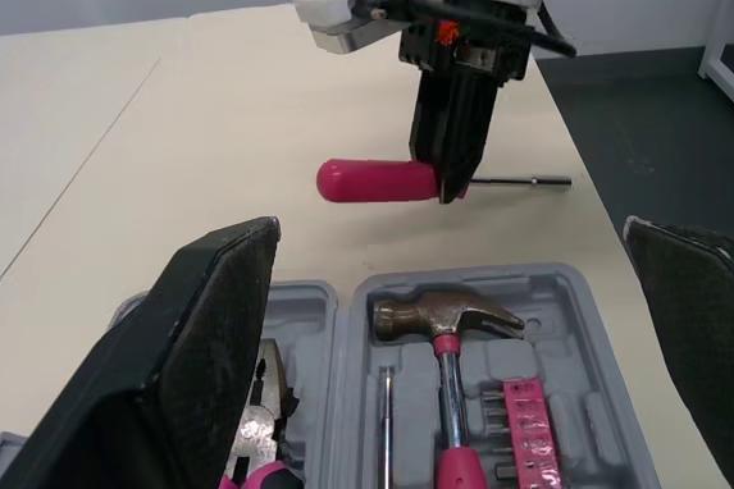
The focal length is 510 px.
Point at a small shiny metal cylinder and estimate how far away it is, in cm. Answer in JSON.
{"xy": [452, 406], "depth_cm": 21.5}
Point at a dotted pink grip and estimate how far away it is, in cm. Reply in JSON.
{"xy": [529, 423], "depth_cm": 20.5}
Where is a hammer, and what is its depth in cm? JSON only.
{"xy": [438, 316], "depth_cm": 24.7}
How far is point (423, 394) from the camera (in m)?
0.22
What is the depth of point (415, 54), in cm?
23.5
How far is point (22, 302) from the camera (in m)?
0.30
